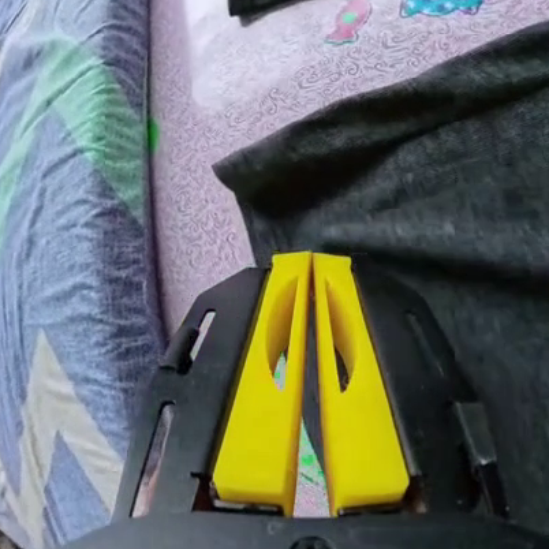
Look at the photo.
Operator: Say the depth of the spot at pixel (81, 156).
Robot: Depth: 8.6in.
Operator: Find the distance between the spot at pixel (485, 118) and the camera.
Robot: 5.4in, roughly.
Operator: 3in — is the spot at pixel (470, 67) closer than that to the camera? Reply YES or NO.
Robot: NO
